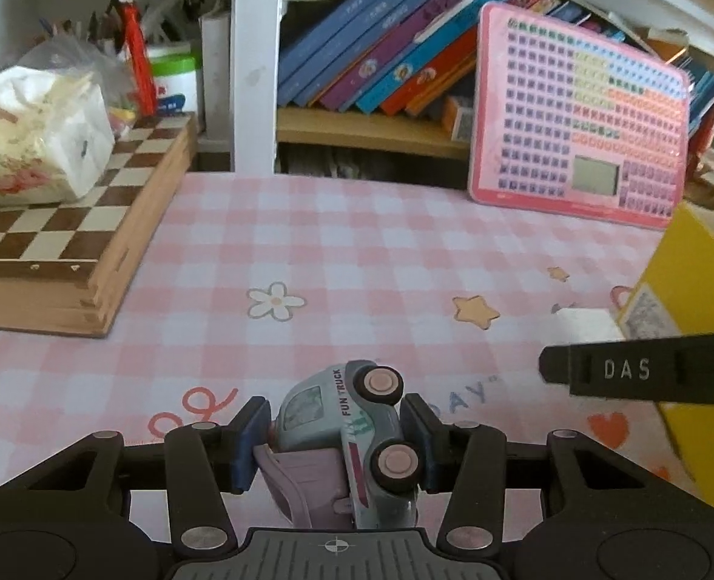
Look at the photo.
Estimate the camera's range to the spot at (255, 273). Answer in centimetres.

~32.6 centimetres

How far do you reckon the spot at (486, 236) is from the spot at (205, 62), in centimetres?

~34.8 centimetres

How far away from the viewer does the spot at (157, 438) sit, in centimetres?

~21.3 centimetres

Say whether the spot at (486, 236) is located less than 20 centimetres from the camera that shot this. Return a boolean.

false

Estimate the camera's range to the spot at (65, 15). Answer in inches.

~20.2 inches

